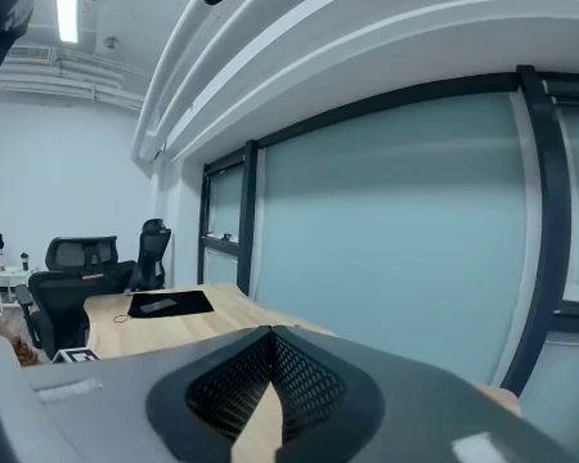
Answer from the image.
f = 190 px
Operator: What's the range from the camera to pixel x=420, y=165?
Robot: Maybe 747 millimeters.
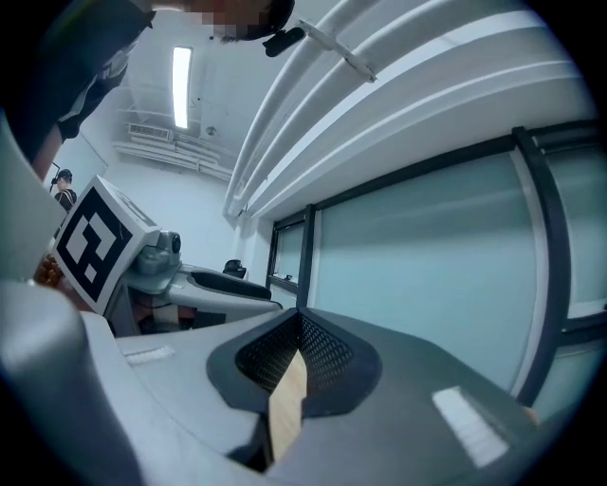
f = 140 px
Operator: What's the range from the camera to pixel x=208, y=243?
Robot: Maybe 3097 millimeters.
